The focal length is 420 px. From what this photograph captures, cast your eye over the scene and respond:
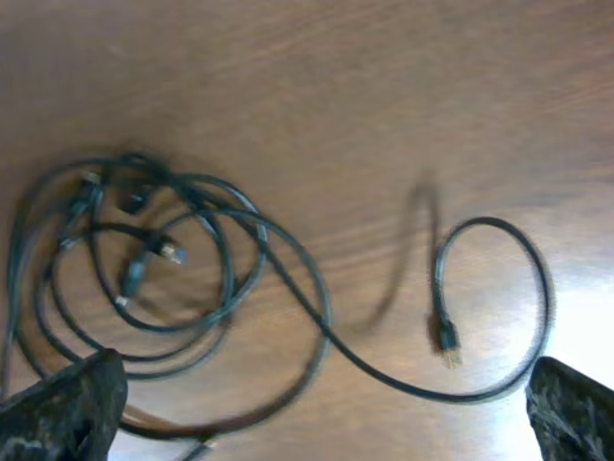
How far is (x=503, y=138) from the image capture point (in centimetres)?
30.2

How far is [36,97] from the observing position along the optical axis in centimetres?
34.8

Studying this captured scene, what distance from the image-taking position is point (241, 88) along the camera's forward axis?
32.6cm

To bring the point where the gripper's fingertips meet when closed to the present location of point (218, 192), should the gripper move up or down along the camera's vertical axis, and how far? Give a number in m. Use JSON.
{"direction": "up", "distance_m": 0.064}

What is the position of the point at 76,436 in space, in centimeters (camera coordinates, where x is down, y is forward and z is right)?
(3.9, 8.1, -4.4)

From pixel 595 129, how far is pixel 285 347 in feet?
0.94

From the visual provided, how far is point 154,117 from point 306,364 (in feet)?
0.75

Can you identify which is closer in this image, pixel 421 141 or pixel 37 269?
pixel 421 141

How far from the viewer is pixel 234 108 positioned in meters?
0.33

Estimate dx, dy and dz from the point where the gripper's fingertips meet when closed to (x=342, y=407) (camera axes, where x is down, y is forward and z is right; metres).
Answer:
(0.104, 0.228, 0.023)

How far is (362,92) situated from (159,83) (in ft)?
0.53

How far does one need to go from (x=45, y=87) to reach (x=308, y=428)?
0.35 meters

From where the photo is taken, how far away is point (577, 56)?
0.29 m

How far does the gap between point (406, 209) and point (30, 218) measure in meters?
0.30

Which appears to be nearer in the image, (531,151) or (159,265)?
(531,151)

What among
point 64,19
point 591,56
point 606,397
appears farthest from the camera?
point 64,19

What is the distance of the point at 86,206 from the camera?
34.5 centimetres

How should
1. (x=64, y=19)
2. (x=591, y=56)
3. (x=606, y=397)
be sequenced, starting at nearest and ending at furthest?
(x=606, y=397)
(x=591, y=56)
(x=64, y=19)

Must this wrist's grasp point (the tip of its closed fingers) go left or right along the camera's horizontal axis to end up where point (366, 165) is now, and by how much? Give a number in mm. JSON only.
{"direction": "right", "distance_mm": 41}

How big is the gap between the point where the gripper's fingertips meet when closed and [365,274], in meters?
0.23

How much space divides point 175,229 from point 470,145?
0.778 ft

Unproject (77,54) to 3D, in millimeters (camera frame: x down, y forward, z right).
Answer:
(-142, 342, -185)

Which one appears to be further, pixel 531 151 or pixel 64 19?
pixel 64 19

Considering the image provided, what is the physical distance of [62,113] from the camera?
0.34 metres

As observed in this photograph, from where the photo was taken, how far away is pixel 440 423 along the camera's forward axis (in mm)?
313

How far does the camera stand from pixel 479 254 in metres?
0.31

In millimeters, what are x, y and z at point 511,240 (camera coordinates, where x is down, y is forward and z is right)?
(7, 303, 153)
